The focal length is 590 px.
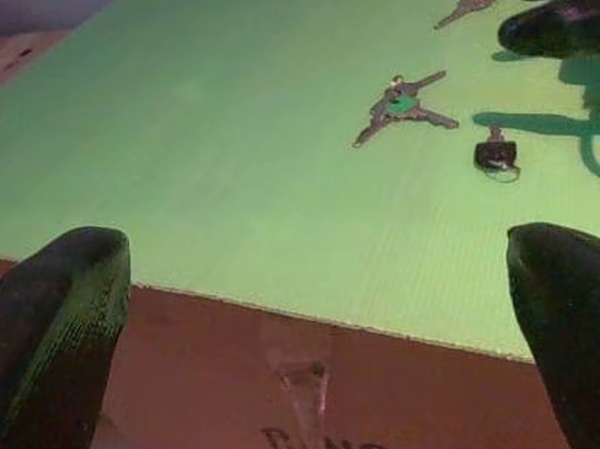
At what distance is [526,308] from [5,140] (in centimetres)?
46.3

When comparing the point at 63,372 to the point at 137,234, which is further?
the point at 137,234

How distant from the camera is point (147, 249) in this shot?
31.5 centimetres

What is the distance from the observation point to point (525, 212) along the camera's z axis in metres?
0.277

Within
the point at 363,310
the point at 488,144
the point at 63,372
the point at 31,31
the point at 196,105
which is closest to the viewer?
the point at 63,372

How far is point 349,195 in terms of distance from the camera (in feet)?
1.028

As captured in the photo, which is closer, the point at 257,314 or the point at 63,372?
the point at 63,372

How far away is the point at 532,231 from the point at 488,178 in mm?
213

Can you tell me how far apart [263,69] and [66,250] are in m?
0.386

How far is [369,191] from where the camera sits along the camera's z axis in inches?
12.32

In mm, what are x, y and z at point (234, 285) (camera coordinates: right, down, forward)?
(-31, 29, 283)

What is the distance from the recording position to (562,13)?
0.865 feet

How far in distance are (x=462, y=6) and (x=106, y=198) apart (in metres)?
0.301

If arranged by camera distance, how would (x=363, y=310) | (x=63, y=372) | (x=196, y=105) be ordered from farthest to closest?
1. (x=196, y=105)
2. (x=363, y=310)
3. (x=63, y=372)

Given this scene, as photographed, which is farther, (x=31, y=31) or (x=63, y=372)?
(x=31, y=31)

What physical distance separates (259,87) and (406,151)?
0.466ft

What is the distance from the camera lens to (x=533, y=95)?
34.2 centimetres

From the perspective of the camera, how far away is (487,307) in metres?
0.245

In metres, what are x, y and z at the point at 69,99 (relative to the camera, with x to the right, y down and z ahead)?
(-0.198, -0.107, 0.491)

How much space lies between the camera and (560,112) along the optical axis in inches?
12.82

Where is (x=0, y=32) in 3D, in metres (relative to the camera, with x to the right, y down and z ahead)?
(-0.441, -0.282, 0.832)

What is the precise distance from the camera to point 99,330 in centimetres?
8.4

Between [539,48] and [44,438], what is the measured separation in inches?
11.04
